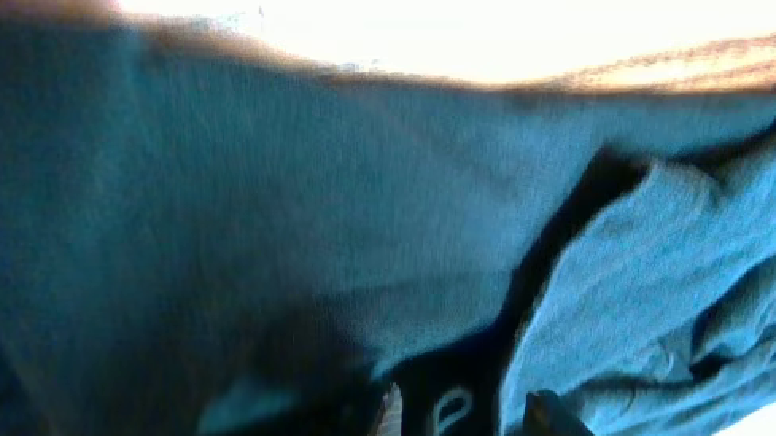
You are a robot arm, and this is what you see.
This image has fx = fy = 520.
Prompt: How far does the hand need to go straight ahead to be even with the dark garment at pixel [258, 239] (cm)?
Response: 2.1 cm

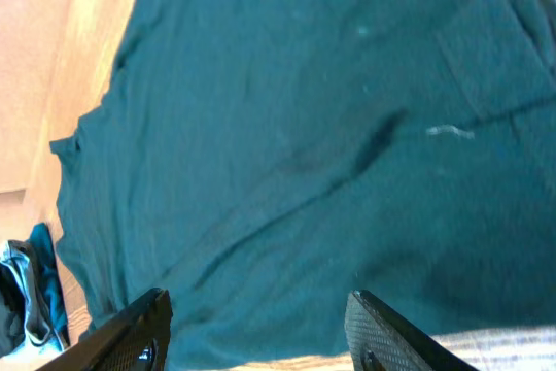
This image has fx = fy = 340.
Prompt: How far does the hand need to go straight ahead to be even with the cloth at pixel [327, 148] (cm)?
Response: 8.9 cm

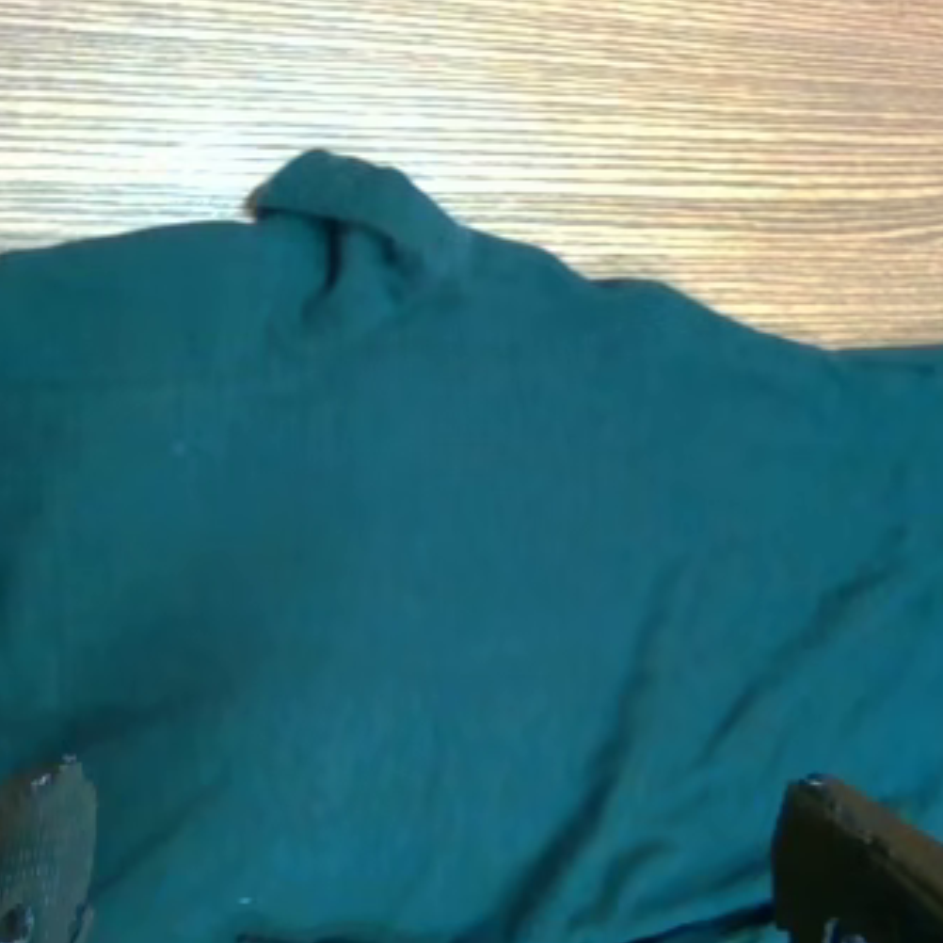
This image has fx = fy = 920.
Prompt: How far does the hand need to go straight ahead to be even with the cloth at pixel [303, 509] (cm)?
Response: 16.7 cm

